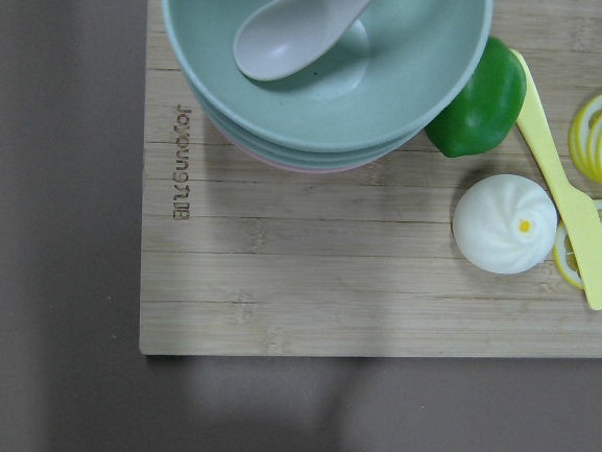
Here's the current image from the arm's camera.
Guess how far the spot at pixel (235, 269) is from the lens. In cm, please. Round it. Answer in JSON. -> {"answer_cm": 30}
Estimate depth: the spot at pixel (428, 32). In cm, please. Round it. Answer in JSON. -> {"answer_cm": 23}
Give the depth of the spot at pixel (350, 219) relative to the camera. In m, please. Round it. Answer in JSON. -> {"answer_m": 0.30}
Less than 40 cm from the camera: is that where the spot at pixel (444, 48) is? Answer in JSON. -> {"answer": true}
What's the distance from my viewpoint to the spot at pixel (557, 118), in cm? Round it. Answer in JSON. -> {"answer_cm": 31}
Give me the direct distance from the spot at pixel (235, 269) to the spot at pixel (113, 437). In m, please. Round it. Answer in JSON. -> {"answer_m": 0.14}
